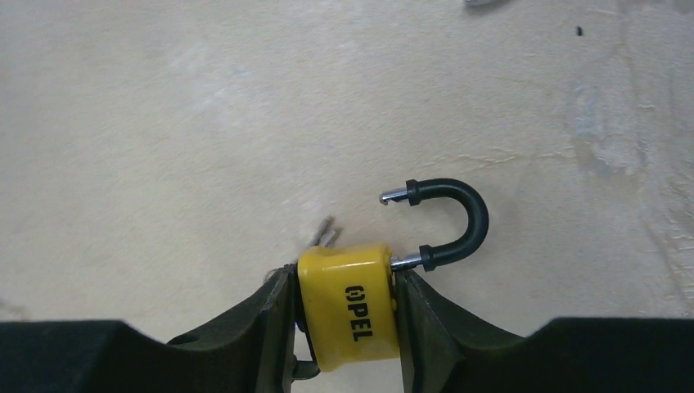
From the camera, how far is pixel (333, 111)? Round it. Don't use digits.
Answer: six inches
Depth comparison between pixel (114, 316) and pixel (500, 186): which is farther?
Answer: pixel (114, 316)
How far into the scene is pixel (35, 309), counting from the camera? Round it. Don't use digits.
Answer: nine inches
Could you estimate how far pixel (674, 282) is from the camera? Round it. Don't use digits.
Answer: six inches
Please tell me the depth of pixel (184, 205) as seen from the camera. Round it. Don't use digits.
Answer: seven inches
